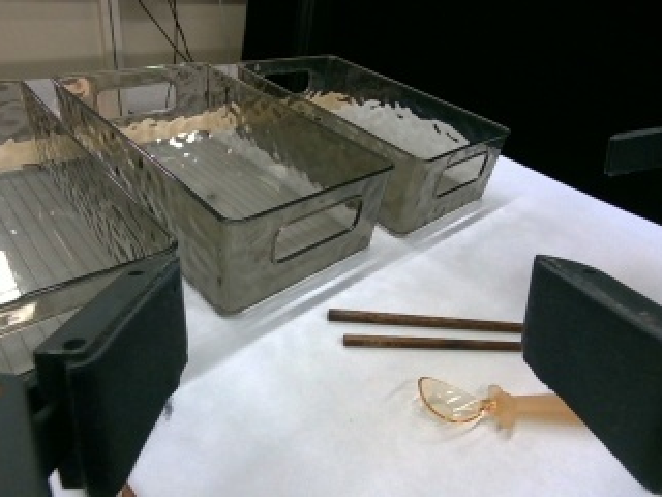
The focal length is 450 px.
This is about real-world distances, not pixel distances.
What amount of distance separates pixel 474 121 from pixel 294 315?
1.001ft

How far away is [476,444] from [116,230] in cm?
25.1

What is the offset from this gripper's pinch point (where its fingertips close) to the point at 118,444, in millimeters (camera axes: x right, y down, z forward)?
(-41, 24, -42)

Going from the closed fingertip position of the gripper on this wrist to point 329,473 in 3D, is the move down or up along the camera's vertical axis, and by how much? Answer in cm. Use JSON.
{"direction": "down", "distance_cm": 10.3}

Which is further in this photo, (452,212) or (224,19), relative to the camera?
(224,19)

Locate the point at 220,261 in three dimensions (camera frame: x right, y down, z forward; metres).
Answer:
(-0.066, 0.008, 0.266)

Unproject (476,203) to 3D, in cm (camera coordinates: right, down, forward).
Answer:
(15.3, -4.7, 47.7)

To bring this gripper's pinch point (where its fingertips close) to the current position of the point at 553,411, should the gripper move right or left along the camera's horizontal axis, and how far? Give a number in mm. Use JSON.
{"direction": "right", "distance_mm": 122}

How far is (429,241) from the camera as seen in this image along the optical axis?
40.6 cm

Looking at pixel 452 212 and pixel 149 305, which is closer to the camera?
pixel 149 305

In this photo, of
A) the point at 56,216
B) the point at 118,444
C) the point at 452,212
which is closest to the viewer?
the point at 118,444

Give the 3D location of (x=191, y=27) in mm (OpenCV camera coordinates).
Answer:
(-314, -496, 999)

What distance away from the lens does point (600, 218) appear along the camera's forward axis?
0.500 metres

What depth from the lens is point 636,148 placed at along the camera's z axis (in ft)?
0.939

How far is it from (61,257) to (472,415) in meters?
0.287

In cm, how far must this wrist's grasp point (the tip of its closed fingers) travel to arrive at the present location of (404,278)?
24.8

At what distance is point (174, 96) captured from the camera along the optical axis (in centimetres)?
46.3

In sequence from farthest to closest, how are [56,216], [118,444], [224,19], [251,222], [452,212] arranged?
[224,19], [452,212], [56,216], [251,222], [118,444]

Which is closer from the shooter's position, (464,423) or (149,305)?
(149,305)

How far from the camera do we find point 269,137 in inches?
17.29

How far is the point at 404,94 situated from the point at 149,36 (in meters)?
0.665

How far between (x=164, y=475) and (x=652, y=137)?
1.102 feet

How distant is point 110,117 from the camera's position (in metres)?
0.426

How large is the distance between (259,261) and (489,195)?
0.318 meters

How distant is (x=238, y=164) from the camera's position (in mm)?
457

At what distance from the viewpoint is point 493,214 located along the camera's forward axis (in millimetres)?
467

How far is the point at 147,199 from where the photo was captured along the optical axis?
1.015 feet
